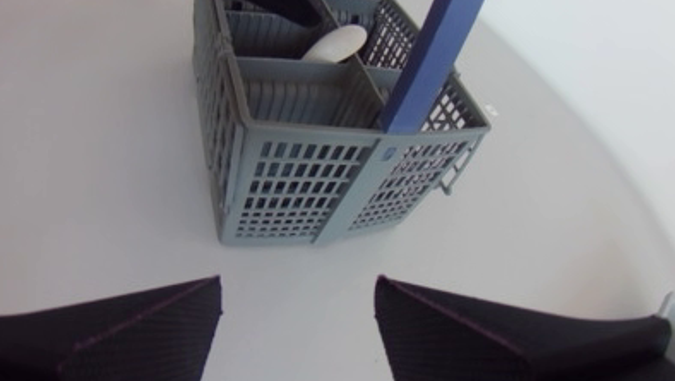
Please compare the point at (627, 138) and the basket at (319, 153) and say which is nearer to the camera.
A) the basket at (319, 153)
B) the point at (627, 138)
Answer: A
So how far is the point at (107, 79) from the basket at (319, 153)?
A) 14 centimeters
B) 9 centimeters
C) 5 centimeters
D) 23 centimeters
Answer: D
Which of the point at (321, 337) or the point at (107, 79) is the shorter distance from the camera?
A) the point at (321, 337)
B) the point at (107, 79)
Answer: A
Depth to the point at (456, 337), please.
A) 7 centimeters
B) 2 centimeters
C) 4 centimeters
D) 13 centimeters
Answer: A
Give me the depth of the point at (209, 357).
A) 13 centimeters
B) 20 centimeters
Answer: B
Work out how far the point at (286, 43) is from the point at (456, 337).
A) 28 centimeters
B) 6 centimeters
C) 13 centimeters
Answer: A
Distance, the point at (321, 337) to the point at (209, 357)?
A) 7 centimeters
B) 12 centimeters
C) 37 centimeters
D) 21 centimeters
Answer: A
